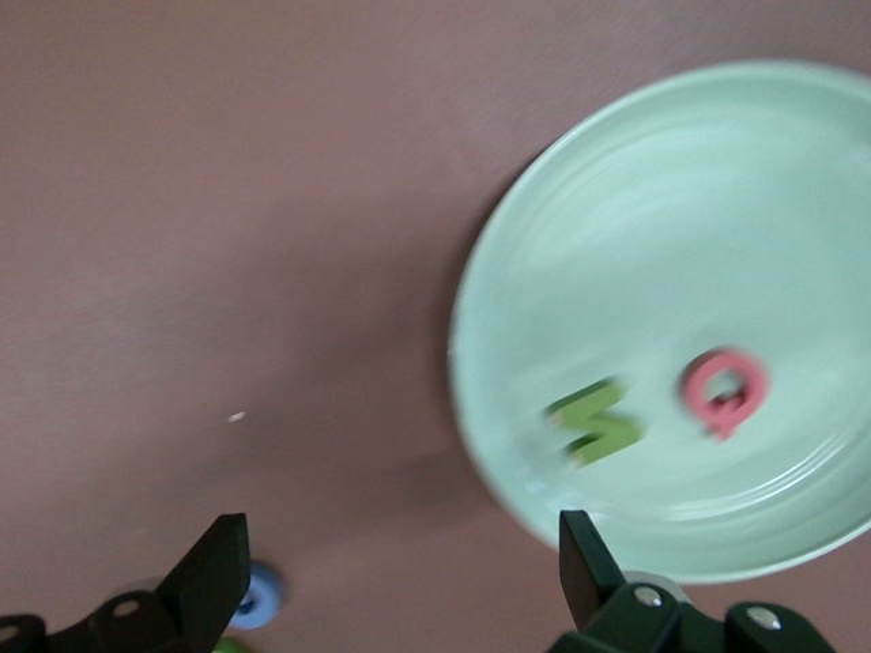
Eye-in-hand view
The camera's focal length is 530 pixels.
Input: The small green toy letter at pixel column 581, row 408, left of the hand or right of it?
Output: right
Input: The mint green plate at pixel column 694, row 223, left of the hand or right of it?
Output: right
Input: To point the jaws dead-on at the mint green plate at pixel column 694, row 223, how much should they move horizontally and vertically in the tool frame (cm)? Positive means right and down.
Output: 11.2, -9.5
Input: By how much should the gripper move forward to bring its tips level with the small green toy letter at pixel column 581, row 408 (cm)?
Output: 5.9
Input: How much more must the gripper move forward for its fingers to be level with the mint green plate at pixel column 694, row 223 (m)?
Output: 0.052
